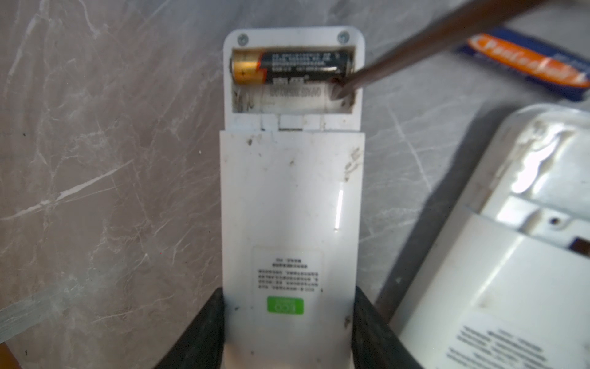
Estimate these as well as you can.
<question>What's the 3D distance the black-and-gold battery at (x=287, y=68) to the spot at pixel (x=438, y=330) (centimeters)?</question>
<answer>10.4 centimeters.</answer>
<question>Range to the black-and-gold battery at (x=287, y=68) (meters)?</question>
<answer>0.075 meters.</answer>
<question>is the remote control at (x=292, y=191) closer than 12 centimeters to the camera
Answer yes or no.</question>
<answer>Yes.</answer>
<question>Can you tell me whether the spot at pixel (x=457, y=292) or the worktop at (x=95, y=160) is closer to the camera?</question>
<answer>The spot at pixel (x=457, y=292).</answer>
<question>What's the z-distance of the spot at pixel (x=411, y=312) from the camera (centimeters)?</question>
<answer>7.9 centimeters.</answer>
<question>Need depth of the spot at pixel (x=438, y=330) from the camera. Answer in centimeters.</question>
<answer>7.5 centimeters.</answer>
